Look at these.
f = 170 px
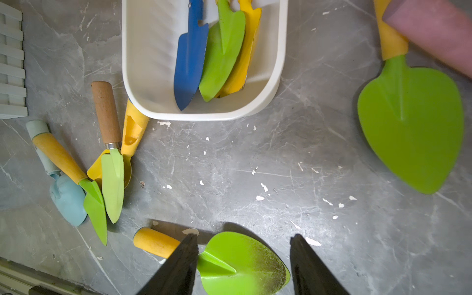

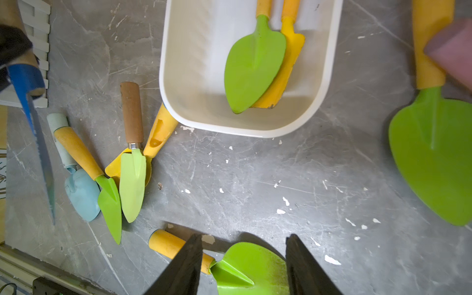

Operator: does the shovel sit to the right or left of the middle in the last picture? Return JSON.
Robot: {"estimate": "left"}
